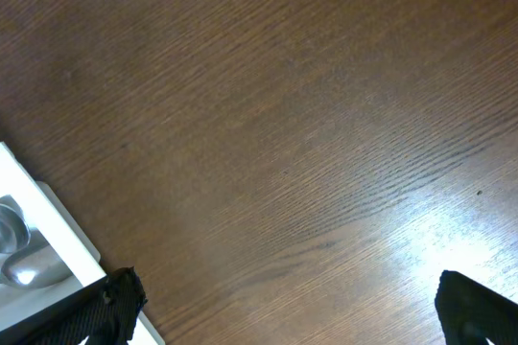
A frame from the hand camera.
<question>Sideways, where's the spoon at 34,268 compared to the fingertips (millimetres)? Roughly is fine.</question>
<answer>About 204 mm left, I think.</answer>
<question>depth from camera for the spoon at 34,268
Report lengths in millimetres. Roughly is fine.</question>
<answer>248 mm.</answer>
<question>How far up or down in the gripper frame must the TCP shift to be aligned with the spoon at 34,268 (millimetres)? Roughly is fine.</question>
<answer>Move 103 mm down.</answer>
